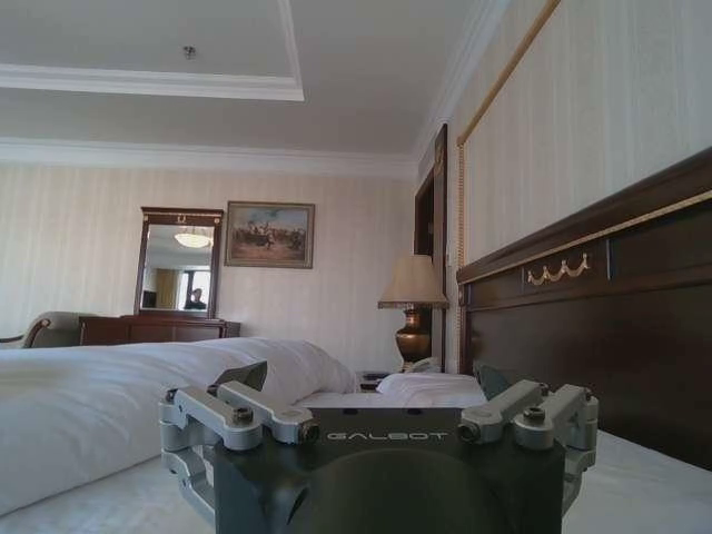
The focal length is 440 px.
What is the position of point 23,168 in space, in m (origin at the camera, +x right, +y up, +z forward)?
(-3.006, 0.930, 3.969)

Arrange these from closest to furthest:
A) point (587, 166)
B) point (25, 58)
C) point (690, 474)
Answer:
point (690, 474), point (587, 166), point (25, 58)

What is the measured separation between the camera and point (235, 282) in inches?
153.22

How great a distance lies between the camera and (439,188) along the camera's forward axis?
2.933m

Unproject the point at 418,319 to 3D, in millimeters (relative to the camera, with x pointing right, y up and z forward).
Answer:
(404, -299, 2607)

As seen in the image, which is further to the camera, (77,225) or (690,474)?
(77,225)

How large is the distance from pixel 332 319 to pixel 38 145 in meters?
3.154

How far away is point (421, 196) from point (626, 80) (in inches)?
107.68

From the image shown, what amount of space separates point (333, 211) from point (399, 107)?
116.7 centimetres

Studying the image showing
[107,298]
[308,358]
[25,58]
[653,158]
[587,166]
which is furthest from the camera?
[107,298]

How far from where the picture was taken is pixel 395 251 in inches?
156.26

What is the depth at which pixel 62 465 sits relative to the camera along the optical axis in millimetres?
701

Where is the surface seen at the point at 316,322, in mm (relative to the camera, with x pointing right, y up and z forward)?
(-306, -463, 3863)

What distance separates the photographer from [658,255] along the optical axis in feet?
2.779

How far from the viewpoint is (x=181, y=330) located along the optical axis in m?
3.361

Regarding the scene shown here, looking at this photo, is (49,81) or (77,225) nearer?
(49,81)

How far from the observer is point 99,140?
154.55 inches

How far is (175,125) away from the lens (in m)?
3.567

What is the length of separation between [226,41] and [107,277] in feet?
7.742

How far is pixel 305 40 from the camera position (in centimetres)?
247.3

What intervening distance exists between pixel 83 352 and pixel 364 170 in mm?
3329

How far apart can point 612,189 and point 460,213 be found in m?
1.378
